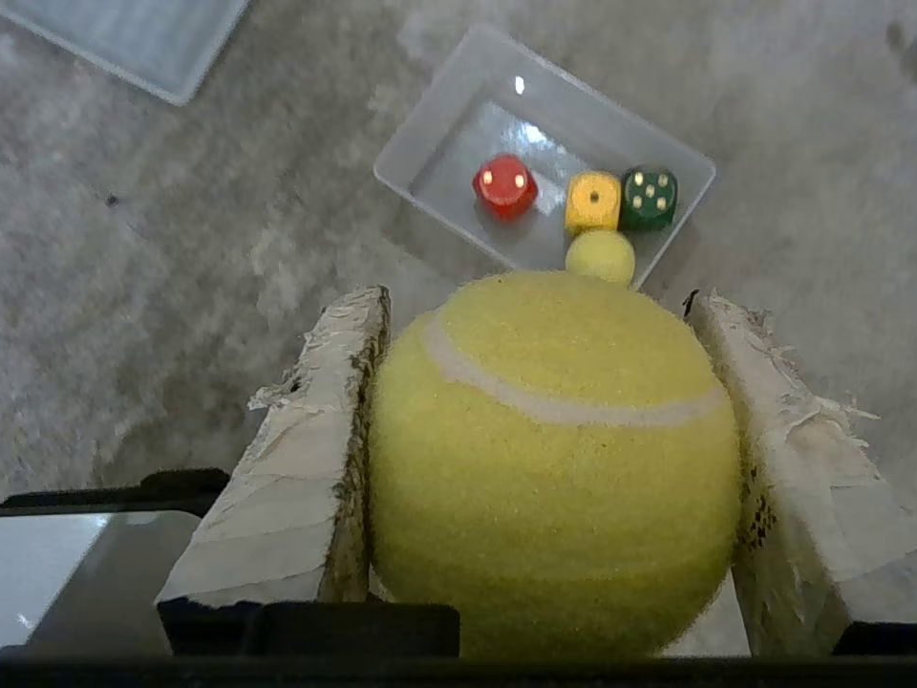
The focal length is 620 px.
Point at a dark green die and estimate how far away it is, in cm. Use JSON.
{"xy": [649, 182], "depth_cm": 56.9}
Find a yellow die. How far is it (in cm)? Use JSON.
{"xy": [593, 192], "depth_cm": 57.4}
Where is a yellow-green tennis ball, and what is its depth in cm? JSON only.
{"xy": [602, 251], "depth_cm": 55.9}
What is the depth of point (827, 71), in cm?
61.9
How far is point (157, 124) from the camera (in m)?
0.681
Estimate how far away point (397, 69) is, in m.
0.661
